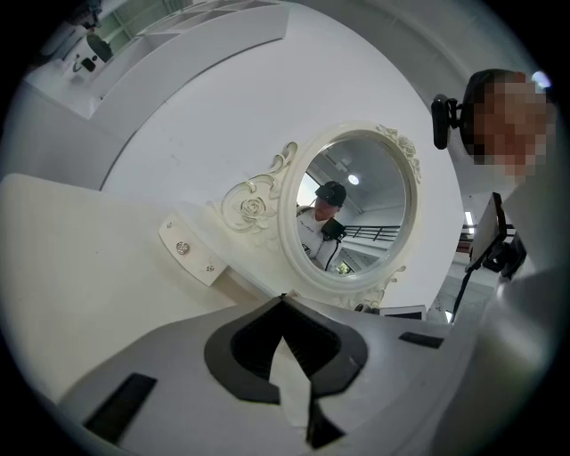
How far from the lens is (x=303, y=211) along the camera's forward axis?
40.2 centimetres

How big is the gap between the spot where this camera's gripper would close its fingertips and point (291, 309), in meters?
0.024

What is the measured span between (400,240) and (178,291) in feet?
2.226

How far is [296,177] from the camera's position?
359 mm

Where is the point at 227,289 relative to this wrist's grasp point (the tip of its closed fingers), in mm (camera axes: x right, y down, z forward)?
(-147, 92, 187)

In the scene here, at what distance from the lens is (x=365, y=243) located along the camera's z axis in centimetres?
43.2

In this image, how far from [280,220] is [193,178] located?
301mm

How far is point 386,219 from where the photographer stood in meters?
0.444

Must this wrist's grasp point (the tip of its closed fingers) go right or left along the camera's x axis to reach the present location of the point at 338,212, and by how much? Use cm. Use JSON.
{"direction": "right", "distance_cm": 17.2}

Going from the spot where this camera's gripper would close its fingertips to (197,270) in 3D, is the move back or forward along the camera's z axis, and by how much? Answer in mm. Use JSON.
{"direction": "forward", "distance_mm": 125}

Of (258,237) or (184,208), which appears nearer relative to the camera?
(184,208)

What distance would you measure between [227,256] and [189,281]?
9.7 cm

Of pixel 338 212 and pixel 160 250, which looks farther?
pixel 338 212

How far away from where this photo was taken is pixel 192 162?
0.357 metres

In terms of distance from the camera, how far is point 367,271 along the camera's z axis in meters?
0.418

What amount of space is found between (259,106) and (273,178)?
30.5 cm

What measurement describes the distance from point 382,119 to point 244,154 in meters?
0.610

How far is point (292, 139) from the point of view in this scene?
374 mm

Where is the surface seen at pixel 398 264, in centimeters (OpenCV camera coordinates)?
(42.3, 13.3, 40.6)

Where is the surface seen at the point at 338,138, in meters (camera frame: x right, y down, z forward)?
(0.180, -0.304, 0.382)

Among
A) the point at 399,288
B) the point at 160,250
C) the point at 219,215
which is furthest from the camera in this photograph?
the point at 399,288

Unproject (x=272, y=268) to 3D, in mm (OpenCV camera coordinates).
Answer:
(-36, 111, 371)

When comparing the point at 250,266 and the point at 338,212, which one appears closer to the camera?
the point at 250,266

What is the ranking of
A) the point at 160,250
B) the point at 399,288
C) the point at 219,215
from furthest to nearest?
the point at 399,288
the point at 219,215
the point at 160,250

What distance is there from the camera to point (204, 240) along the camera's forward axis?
0.229 meters

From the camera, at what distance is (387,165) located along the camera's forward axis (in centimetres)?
43.8

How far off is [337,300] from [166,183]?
687 millimetres
